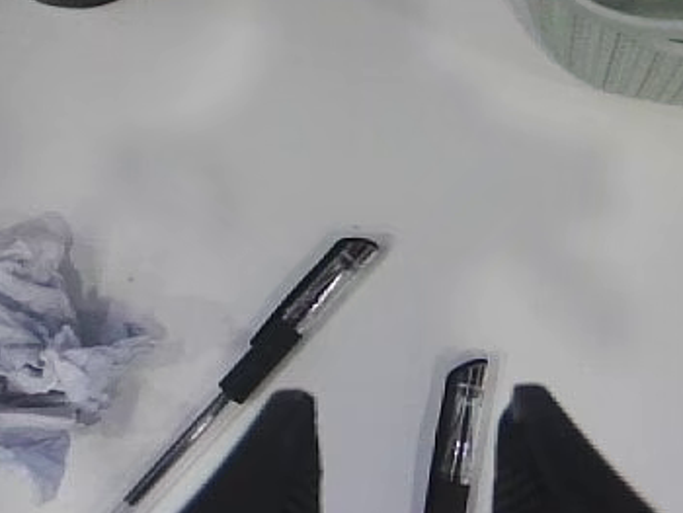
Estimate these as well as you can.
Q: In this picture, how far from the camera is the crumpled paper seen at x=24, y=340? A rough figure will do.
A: 12 inches
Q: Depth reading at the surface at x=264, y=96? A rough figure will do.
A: 13 inches
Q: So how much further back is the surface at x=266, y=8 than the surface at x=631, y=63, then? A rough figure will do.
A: 3 inches
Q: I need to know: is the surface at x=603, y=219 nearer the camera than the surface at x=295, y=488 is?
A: no
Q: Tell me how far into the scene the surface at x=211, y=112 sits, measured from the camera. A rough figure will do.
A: 13 inches
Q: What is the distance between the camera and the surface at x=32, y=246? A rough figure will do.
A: 12 inches
